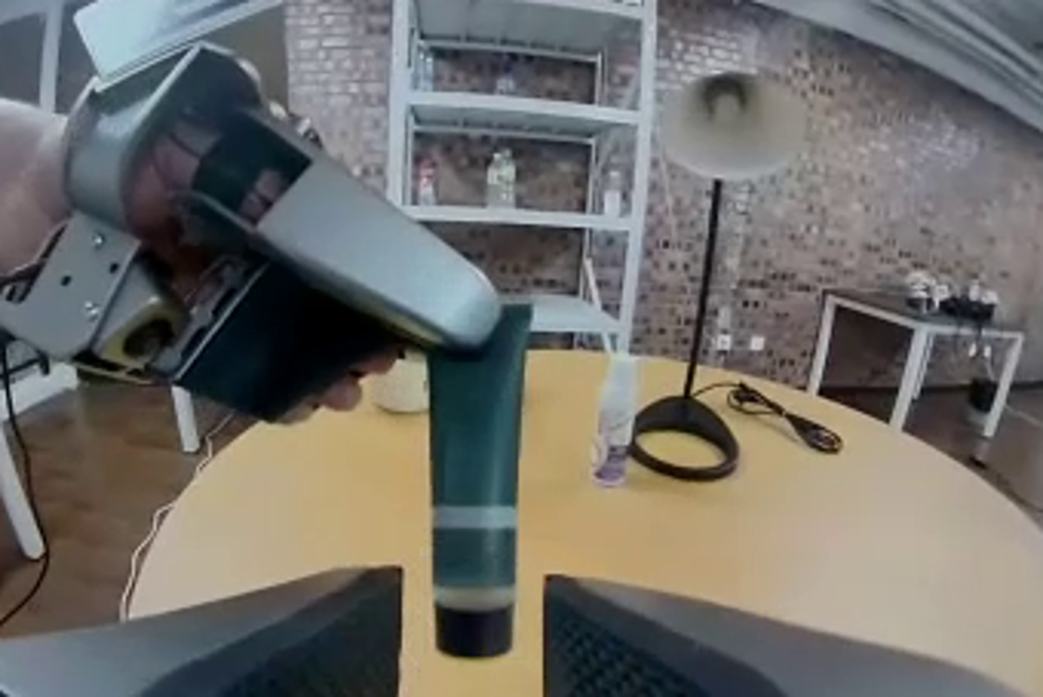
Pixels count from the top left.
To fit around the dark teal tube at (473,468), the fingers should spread 2.5 cm.
